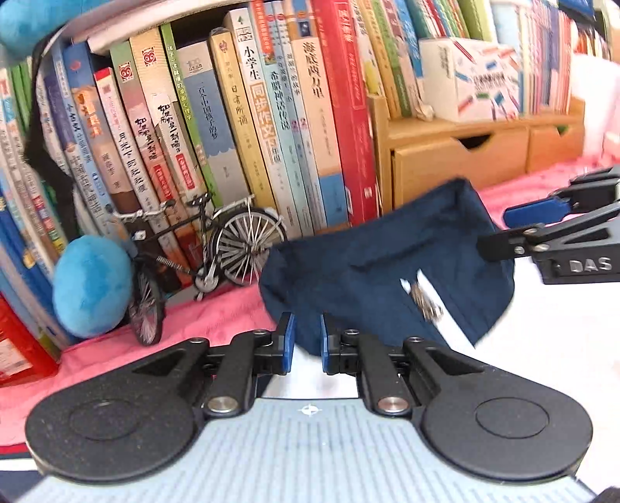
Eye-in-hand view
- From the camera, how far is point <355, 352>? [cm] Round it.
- 10 cm
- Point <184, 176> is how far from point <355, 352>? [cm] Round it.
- 19 cm
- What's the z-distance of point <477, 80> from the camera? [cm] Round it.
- 23 cm
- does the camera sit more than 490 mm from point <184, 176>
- No
